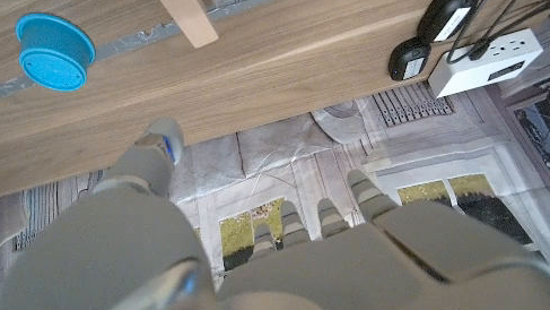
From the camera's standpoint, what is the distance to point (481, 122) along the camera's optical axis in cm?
50.6

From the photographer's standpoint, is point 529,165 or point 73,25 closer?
point 73,25

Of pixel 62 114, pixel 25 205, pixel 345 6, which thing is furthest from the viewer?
pixel 25 205

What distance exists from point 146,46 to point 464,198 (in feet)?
1.774

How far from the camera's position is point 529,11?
438mm

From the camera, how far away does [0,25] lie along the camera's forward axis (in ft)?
0.917

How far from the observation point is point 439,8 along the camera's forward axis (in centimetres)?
37.1

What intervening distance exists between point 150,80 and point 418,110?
0.496 meters

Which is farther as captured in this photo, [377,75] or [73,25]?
[377,75]

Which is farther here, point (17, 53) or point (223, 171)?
point (223, 171)

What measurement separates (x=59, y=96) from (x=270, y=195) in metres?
0.371

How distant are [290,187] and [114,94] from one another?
33.0 cm

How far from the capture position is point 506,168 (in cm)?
46.4

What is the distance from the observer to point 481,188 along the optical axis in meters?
0.448

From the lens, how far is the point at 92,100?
1.312 feet

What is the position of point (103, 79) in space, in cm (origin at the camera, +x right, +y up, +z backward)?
(-25.3, 10.0, -37.0)

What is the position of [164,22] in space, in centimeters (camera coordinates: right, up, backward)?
(-13.7, 14.8, -31.8)

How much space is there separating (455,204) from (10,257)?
99.4 centimetres

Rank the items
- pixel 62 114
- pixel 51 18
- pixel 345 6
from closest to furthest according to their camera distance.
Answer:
pixel 51 18 → pixel 345 6 → pixel 62 114

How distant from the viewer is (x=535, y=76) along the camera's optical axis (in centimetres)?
51.2

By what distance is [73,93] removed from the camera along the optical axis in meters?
0.380

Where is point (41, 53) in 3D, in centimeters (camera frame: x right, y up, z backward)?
(-25.4, 10.0, -27.2)

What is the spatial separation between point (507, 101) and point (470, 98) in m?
0.064
